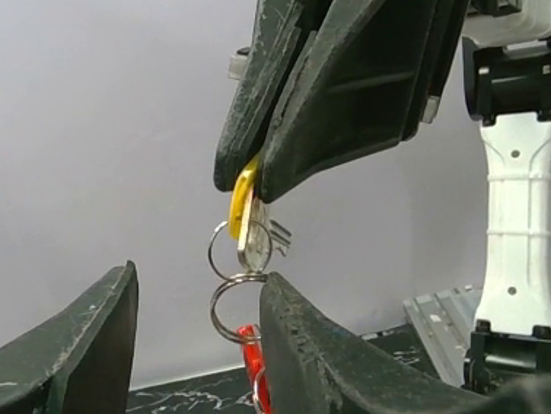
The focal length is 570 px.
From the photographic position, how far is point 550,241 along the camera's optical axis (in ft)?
1.67

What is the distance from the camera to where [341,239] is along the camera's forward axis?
802 mm

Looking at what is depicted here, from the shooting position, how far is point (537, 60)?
506mm

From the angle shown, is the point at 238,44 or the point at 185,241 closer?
the point at 238,44

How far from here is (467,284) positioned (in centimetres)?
84.1

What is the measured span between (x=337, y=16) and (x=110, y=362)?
0.350ft

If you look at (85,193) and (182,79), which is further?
(85,193)

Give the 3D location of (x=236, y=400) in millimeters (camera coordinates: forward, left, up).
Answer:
(737, 51, -250)

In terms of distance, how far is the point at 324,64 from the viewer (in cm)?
15.3

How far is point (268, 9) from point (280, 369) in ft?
0.33

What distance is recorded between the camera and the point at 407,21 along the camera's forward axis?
18.5 centimetres

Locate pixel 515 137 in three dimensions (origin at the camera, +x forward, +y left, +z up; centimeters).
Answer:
(51.8, -20.4, 5.9)

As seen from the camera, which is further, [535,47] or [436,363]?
[436,363]

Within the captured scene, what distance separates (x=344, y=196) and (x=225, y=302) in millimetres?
226

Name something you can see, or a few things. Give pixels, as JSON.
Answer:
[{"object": "keyring", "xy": [216, 298]}]

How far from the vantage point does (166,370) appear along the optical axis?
0.85 meters

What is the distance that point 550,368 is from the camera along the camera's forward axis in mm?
492

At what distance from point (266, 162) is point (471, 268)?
74.6cm
